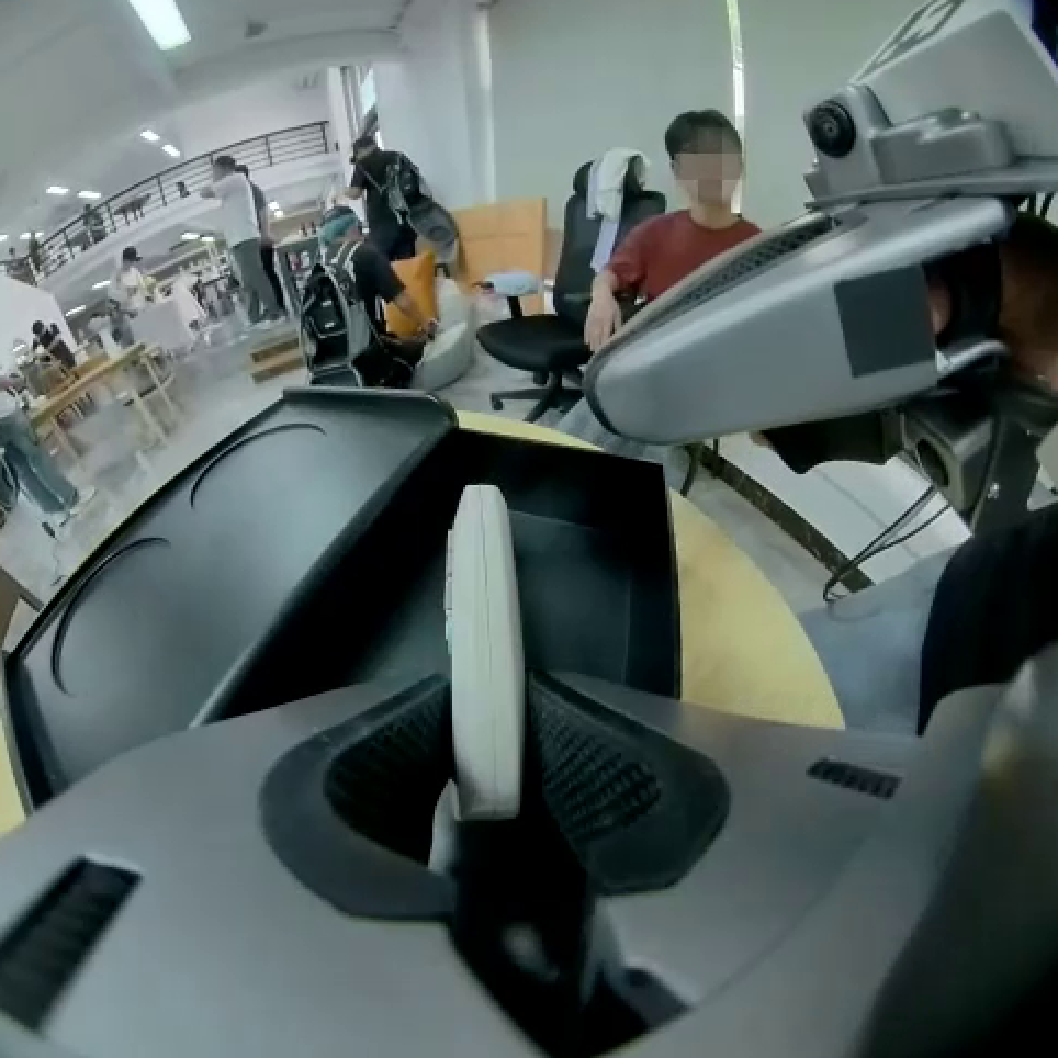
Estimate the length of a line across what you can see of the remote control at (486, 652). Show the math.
Real span: about 2.1 cm
Endpoints: (452, 655), (524, 650)
Span in pixels = sqrt((524 - 452)^2 + (655 - 650)^2) = 72 px
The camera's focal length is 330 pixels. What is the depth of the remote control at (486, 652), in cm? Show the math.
Distance = focal length * real span / span in pixels = 330 * 2.1 / 72 = 9.6 cm
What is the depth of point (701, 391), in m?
0.07
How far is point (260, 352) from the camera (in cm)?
276.2
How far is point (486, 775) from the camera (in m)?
0.08
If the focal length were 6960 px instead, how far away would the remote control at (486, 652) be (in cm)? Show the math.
Distance = focal length * real span / span in pixels = 6960 * 2.1 / 72 = 203.0 cm
